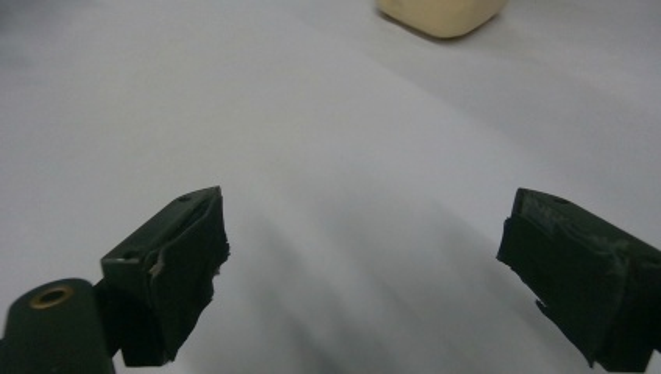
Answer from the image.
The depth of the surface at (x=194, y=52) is 23.7 cm.
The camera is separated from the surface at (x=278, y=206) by 15.9 cm.
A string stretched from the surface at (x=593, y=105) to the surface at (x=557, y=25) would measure 9.2 cm.
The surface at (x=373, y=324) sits 12.6 cm from the camera.
